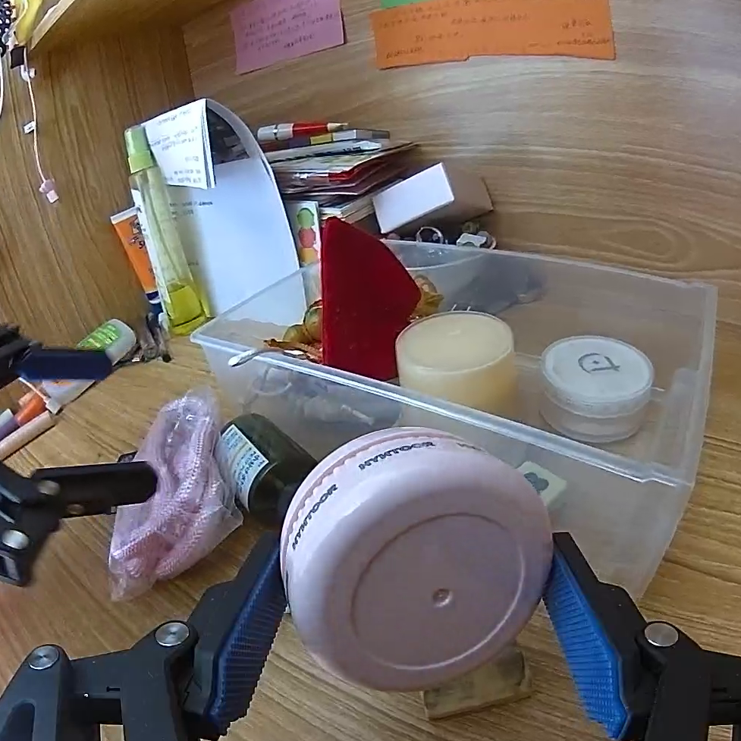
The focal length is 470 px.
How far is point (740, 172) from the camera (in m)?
0.249
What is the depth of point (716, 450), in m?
0.226
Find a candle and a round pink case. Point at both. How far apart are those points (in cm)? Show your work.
Candle: pixel (456, 357), depth ≈ 19.8 cm
Round pink case: pixel (413, 542), depth ≈ 9.2 cm
Gap in the image plane ≈ 5.6 cm
Depth gap = 19.8 − 9.2 = 10.6 cm
Straight-line distance = √(gap in the image plane² + depth gap²) = √(5.6² + 10.6²) = 12.0 cm
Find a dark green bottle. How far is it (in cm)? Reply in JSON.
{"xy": [266, 466], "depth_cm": 20.6}
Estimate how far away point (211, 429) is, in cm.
22.8
